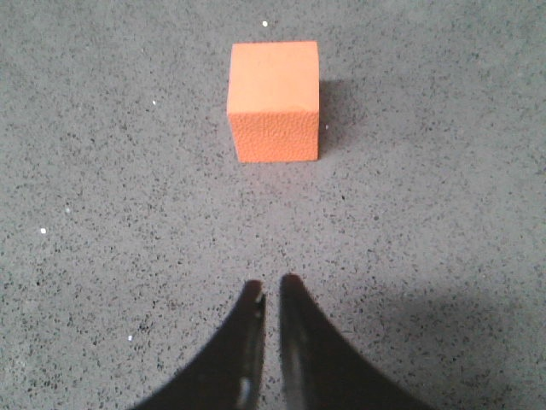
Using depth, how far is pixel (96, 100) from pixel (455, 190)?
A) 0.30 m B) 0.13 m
A) 0.30 m
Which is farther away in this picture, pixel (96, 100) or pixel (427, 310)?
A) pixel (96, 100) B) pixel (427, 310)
A) pixel (96, 100)
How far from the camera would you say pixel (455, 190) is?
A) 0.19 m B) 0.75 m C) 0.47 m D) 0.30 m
D) 0.30 m
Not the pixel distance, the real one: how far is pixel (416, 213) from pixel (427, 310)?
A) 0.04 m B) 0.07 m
B) 0.07 m
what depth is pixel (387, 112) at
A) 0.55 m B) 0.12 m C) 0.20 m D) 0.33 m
D) 0.33 m
